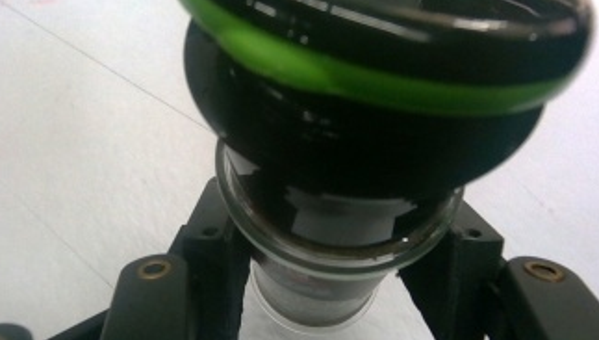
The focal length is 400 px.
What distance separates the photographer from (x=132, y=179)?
0.21 metres

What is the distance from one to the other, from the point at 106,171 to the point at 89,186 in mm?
11

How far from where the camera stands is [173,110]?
0.23 m

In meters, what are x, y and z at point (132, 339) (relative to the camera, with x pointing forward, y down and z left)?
(0.050, 0.022, 0.021)

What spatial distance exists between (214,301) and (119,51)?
0.794 ft

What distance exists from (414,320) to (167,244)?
11.6cm

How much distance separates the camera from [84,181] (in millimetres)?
211

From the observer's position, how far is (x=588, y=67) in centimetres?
23.5

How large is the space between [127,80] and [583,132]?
0.26 m

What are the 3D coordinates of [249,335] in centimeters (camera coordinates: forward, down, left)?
(16.6, 6.9, 2.1)

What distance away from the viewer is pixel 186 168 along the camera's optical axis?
0.696 feet

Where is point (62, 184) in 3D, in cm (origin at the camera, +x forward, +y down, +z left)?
(21.1, 0.8, 12.7)

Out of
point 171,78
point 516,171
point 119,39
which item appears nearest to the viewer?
point 516,171

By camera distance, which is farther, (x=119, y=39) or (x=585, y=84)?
(x=119, y=39)

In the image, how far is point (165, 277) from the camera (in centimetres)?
6.3

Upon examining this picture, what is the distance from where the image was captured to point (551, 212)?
0.19 meters

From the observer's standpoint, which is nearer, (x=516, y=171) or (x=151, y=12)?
(x=516, y=171)

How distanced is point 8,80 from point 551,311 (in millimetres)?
310

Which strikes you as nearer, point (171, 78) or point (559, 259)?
point (559, 259)

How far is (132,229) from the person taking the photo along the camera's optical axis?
0.20 m

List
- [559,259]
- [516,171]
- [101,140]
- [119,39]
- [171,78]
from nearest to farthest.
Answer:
[559,259] → [516,171] → [101,140] → [171,78] → [119,39]

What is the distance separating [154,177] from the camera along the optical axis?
210 millimetres

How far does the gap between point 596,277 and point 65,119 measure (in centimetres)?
28.2
